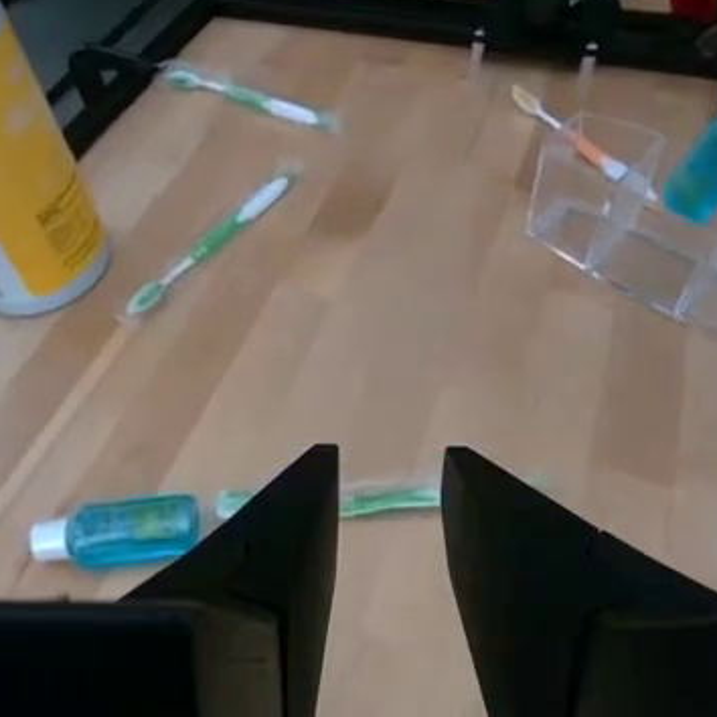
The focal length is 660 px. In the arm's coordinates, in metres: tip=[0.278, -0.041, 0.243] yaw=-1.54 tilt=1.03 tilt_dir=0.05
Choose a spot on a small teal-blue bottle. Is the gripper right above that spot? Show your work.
Small teal-blue bottle: at (705, 179)
Going straight down, the gripper lands: below the picture
Gap right in the picture ≈ 0.219 m
Gap up in the picture ≈ 0.286 m
Picture right, in the arm's axes = (cos(yaw), sin(yaw)) = (cos(-1.54), sin(-1.54)) = (0.031, -1.000)
Picture up, in the arm's axes = (-sin(yaw), cos(yaw)) = (1.000, 0.031)
Move = gap right × picture right + gap up × picture up = 0.219 × (0.031, -1.000) + 0.286 × (1.000, 0.031) = (0.293, -0.210) m
New position = tip + move = (0.278, -0.041) + (0.293, -0.210) = (0.571, -0.251) m
Distance to move = √(0.293² + (-0.210)²) = 0.360 m
Lined up (within 0.02 m)? 0.360 ≥ 0.02, so no
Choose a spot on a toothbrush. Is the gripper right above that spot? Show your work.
Toothbrush: at (219, 237)
Going straight down, the gripper lands: below the picture
Gap right in the picture ≈ -0.103 m
Gap up in the picture ≈ 0.343 m
Picture right, in the arm's axes = (cos(yaw), sin(yaw)) = (cos(-1.54), sin(-1.54)) = (0.031, -1.000)
Picture up, in the arm's axes = (-sin(yaw), cos(yaw)) = (1.000, 0.031)
Move = gap right × picture right + gap up × picture up = -0.103 × (0.031, -1.000) + 0.343 × (1.000, 0.031) = (0.340, 0.114) m
New position = tip + move = (0.278, -0.041) + (0.340, 0.114) = (0.618, 0.073) m
Distance to move = √(0.340² + 0.114²) = 0.359 m
Lined up (within 0.02 m)? 0.359 ≥ 0.02, so no
